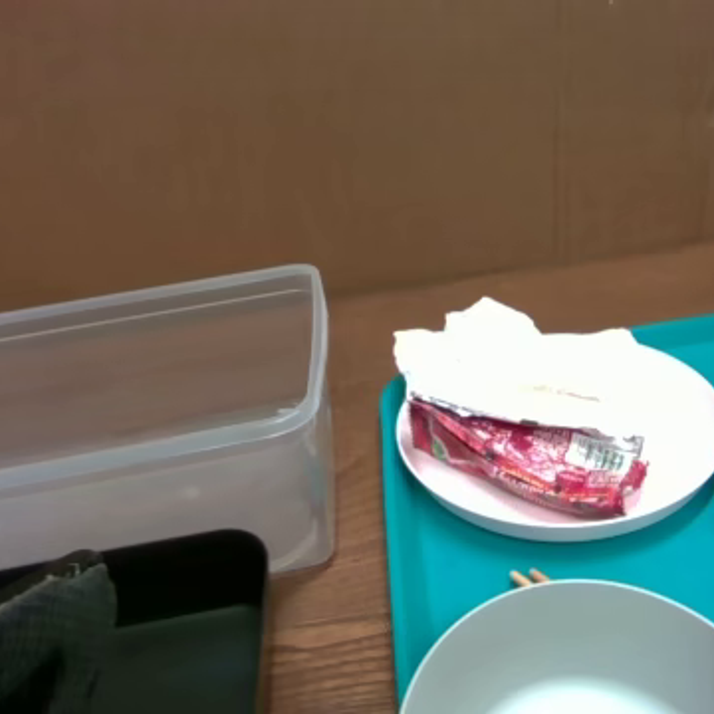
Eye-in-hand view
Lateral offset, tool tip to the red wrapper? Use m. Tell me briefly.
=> Looks like 0.073m to the right.
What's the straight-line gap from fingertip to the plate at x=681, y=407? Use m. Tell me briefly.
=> Roughly 0.325m.
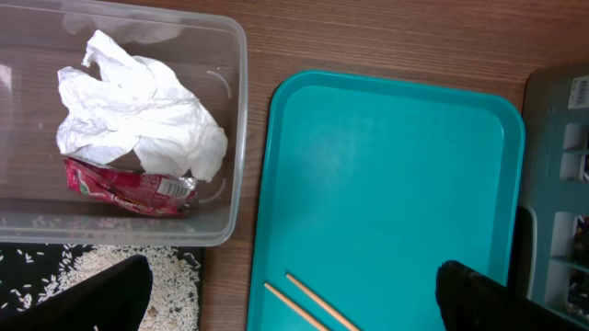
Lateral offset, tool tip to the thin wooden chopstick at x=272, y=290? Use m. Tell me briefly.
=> Looks like 0.025m to the left.
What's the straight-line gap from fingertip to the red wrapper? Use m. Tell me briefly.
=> Roughly 0.259m.
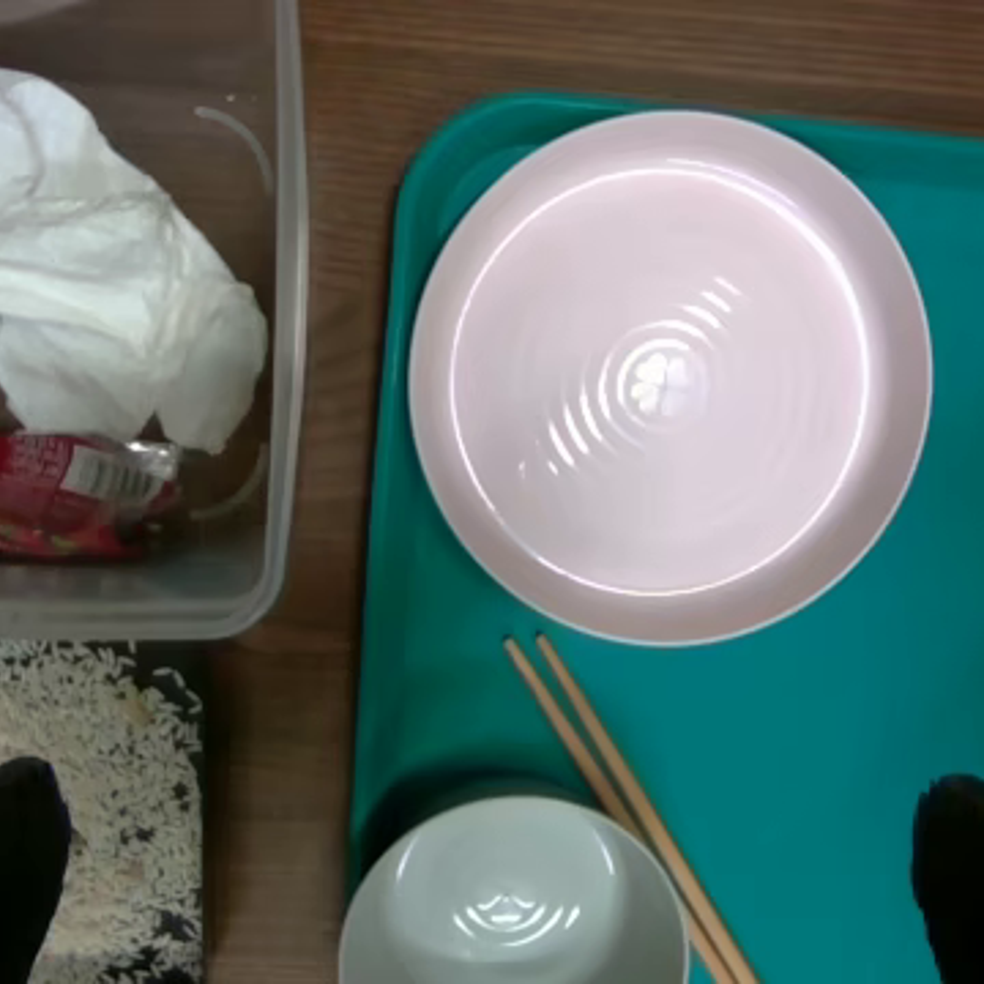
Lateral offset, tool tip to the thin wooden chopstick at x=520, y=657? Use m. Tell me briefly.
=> Looks like 0.010m to the right.
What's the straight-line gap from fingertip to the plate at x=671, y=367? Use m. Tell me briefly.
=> Roughly 0.255m.
